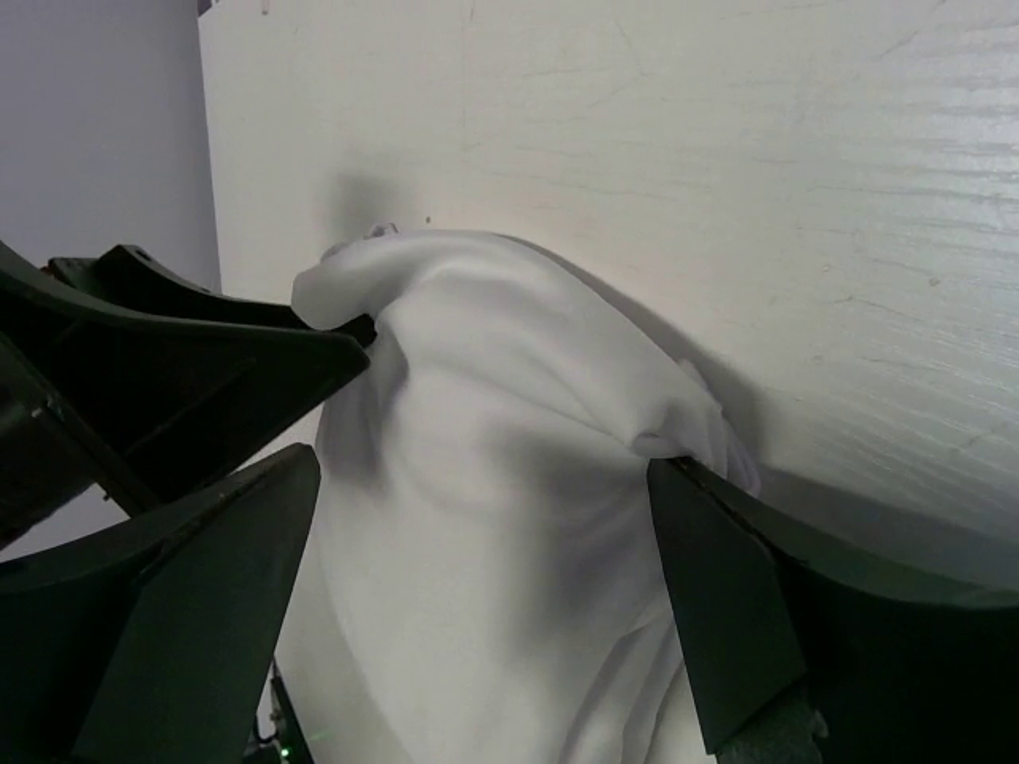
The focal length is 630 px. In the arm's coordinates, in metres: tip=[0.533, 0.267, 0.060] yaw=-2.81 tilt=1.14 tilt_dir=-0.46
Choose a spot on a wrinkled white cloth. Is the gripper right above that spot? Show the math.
Wrinkled white cloth: at (486, 534)
Where the gripper would land: (580, 443)
Offset right in the image ≈ -0.023 m
Offset up in the image ≈ -0.031 m
Image right, in the arm's axes = (cos(yaw), sin(yaw)) = (cos(-2.81), sin(-2.81)) = (-0.946, -0.326)
Image up, in the arm's axes = (-sin(yaw), cos(yaw)) = (0.326, -0.946)
Move = offset right · image right + offset up · image up = -0.023 · (-0.946, -0.326) + (-0.031) · (0.326, -0.946) = (0.012, 0.037) m
New position = tip + move = (0.533, 0.267) + (0.012, 0.037) = (0.545, 0.304) m
Distance to move = √(0.012² + 0.037²) = 0.039 m
Lined up (within 0.02 m)? 0.039 ≥ 0.02, so no
